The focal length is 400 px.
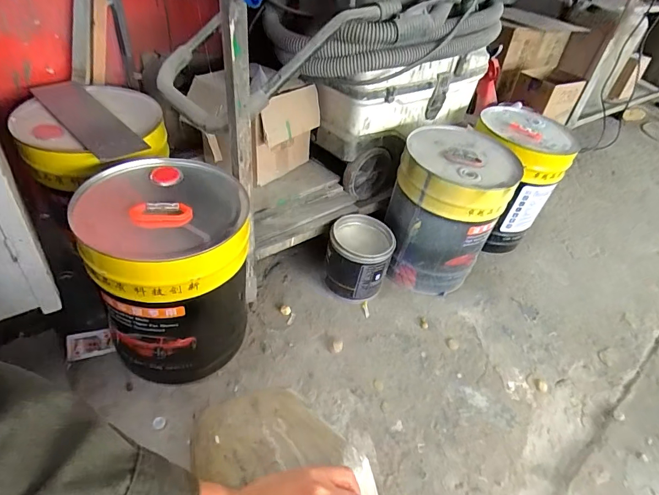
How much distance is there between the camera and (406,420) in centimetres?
79.3

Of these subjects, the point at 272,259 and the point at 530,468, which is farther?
the point at 272,259

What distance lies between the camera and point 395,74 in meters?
0.82

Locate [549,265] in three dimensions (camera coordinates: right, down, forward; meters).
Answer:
(0.651, 0.055, 1.191)

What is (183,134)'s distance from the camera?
3.314 feet

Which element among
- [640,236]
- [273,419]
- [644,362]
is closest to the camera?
[273,419]

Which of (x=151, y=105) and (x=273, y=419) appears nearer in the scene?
(x=273, y=419)

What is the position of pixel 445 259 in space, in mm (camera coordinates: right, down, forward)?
(275, 28, 952)

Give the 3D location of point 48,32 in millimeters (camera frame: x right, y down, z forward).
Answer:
(-555, -423, 794)

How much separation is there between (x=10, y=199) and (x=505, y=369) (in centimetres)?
95.8

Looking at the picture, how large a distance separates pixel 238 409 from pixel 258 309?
1.343 feet

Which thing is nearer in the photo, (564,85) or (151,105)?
(151,105)

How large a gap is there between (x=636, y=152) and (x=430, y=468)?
179.1 cm

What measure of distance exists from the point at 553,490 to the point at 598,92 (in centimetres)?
145.8

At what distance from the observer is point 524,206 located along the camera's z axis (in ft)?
3.50

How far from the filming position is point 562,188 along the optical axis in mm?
1507

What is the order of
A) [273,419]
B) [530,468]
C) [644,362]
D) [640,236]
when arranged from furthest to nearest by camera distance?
[640,236] → [644,362] → [530,468] → [273,419]

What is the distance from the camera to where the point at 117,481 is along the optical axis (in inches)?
10.55

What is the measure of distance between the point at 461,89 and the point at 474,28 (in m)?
0.22

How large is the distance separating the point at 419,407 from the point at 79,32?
1030 mm

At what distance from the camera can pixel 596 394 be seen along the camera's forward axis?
35.86 inches

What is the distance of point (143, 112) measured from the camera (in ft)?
2.53

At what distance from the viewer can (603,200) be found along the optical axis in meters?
1.49
